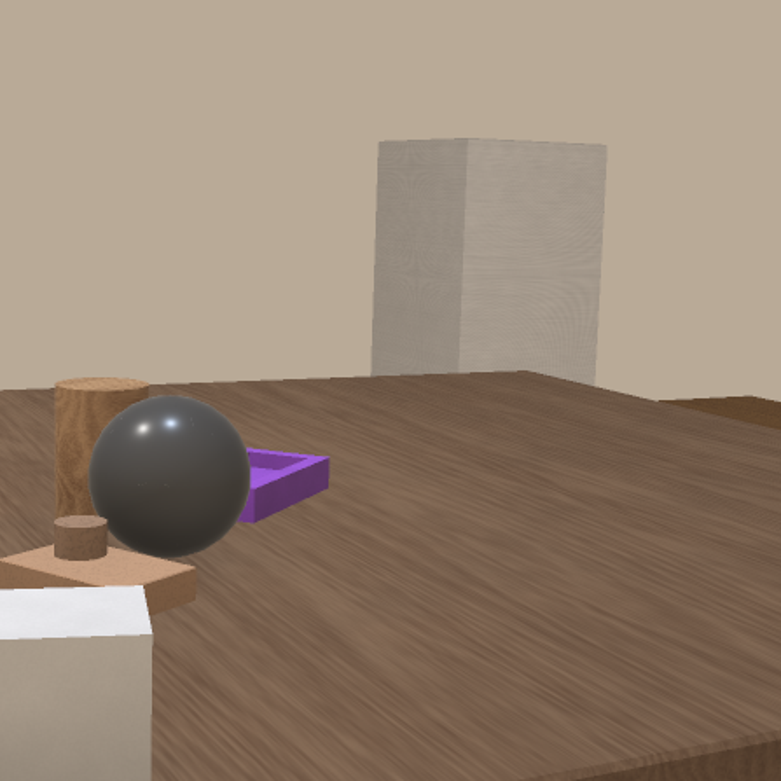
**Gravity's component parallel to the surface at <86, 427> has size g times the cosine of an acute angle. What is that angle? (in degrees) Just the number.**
0

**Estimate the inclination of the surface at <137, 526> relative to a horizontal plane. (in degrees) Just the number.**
63

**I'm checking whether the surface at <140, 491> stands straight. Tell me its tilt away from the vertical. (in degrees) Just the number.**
0

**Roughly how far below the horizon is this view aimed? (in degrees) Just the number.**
8

